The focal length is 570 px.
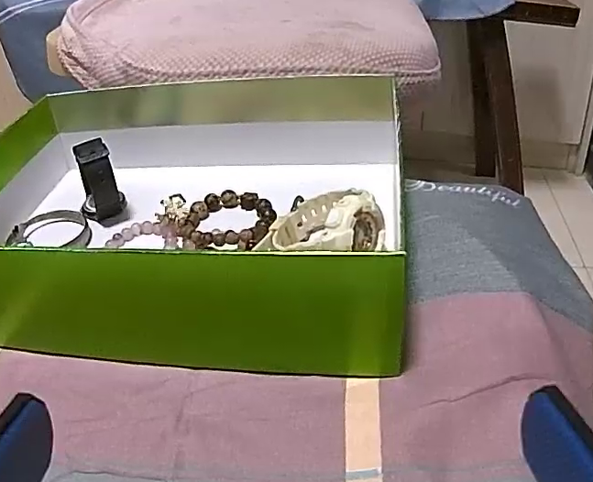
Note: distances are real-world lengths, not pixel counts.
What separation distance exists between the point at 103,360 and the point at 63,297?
0.148ft

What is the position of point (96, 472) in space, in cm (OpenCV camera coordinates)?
(-8.8, 10.3, 22.4)

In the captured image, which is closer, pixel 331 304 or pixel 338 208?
pixel 331 304

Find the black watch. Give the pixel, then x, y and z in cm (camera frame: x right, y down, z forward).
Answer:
[99,180], at (-13.2, -4.0, 36.0)

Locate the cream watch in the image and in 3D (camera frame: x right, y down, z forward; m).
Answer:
(331,222), at (0.018, -0.010, 0.294)

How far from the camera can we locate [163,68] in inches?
17.62

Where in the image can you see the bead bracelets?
(223, 222)

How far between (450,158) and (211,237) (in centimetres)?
102.1

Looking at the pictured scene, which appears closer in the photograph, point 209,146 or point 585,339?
point 585,339

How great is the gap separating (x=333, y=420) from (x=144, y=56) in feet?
1.166

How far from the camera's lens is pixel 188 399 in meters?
0.255

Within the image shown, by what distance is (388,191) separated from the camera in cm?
38.3

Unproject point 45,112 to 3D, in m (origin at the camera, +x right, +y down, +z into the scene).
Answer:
(-0.201, -0.103, 0.412)

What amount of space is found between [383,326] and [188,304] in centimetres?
8.5

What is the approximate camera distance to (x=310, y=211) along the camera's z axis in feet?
1.097

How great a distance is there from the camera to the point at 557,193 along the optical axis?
1.185 meters

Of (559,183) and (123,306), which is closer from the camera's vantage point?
(123,306)

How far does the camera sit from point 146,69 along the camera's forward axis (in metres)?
0.450

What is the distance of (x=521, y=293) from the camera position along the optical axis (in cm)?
28.7

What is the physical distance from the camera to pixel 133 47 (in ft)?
1.541
